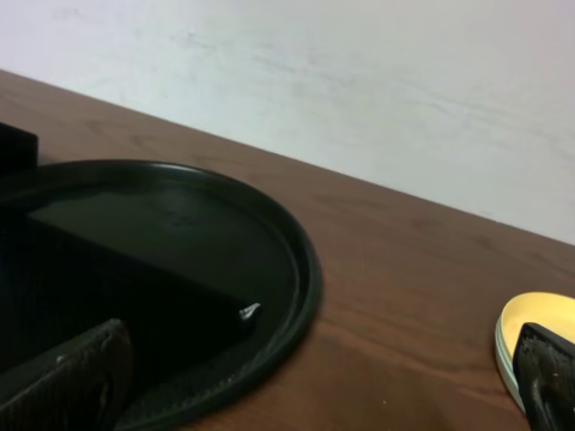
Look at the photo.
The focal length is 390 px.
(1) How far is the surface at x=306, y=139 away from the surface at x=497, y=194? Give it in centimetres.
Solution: 31.2 cm.
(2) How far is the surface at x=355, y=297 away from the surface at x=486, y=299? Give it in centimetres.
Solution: 14.9 cm.
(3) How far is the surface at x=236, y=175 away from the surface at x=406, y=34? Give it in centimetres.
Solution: 30.8 cm.
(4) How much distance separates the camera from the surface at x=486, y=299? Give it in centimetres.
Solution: 39.7 cm.
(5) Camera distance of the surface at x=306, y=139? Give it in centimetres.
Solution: 64.8 cm.
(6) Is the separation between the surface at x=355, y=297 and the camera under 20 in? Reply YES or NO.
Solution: YES.
